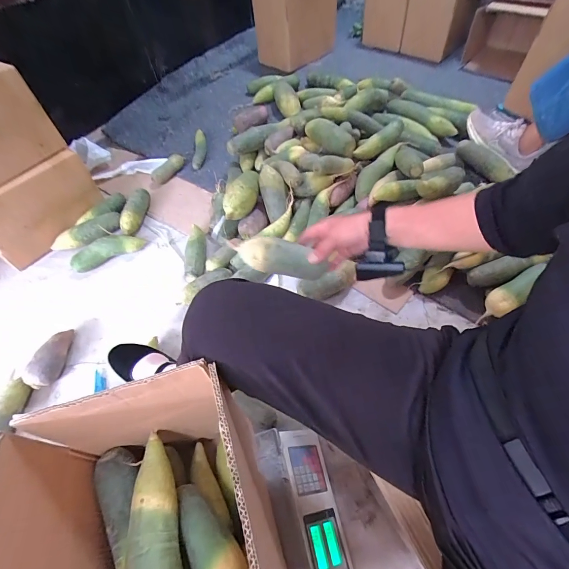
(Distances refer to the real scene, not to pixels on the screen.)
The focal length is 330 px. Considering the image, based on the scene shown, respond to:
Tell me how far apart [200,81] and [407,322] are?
148.1 centimetres

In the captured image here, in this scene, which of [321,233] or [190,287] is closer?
[321,233]

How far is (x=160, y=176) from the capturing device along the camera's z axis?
1.216m

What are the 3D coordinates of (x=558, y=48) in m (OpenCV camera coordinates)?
(0.738, -0.637, 0.886)

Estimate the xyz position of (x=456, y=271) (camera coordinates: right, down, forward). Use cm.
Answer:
(42.4, -3.3, 80.6)

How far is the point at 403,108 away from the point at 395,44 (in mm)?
628

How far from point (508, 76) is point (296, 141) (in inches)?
45.50

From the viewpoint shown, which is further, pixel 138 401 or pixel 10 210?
pixel 10 210

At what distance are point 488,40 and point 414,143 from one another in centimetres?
86.9

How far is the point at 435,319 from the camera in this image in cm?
81.6

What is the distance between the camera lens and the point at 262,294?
388mm

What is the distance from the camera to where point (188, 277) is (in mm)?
901

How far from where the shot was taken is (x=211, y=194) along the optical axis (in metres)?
1.109

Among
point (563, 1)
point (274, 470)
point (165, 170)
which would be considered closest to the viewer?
point (274, 470)

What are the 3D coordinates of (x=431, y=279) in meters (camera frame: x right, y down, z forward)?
(0.370, -0.014, 0.823)

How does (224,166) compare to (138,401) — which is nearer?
(138,401)

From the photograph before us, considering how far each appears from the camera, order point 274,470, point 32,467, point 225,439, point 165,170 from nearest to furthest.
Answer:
point 225,439 < point 32,467 < point 274,470 < point 165,170

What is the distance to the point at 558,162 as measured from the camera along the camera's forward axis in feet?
1.137

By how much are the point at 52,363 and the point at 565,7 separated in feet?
4.955

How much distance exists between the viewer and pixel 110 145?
54.14 inches

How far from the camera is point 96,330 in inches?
34.55

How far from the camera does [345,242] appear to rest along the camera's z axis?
1.669 feet

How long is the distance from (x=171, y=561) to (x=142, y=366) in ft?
1.275
